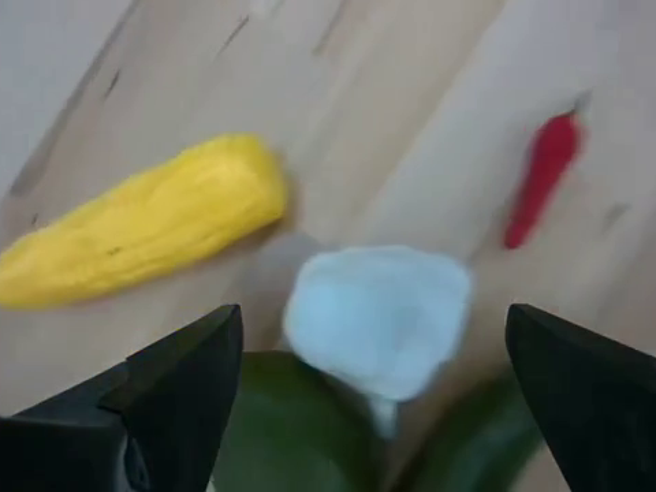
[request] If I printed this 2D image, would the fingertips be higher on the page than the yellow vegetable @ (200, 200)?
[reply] No.
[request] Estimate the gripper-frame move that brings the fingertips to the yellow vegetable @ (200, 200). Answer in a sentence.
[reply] Go 5.4 centimetres to the left, 2.1 centimetres up and 4.5 centimetres forward.
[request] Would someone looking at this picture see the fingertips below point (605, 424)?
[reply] No.
